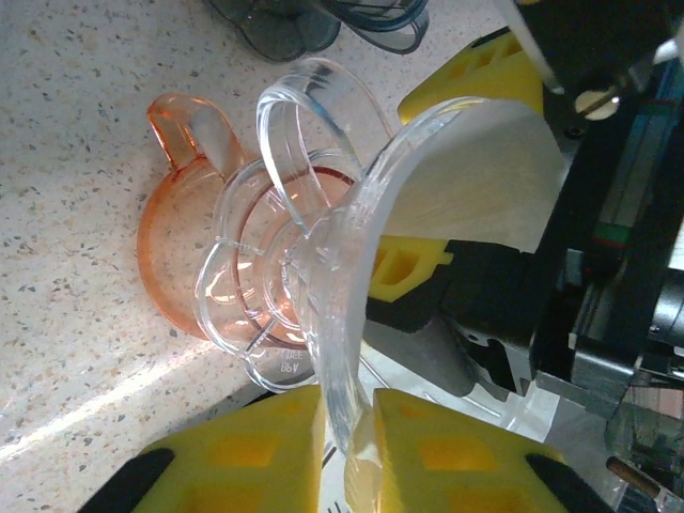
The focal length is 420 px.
Input: Checking: how far is point <617, 328> from my camera right now?
Output: I'd say 76 mm.
Input: Straight-line distance, point <397, 100> to point <78, 384>?
Output: Around 269 mm.
Input: I'd like the distance from the camera to point <78, 384>.
Output: Roughly 196 mm.
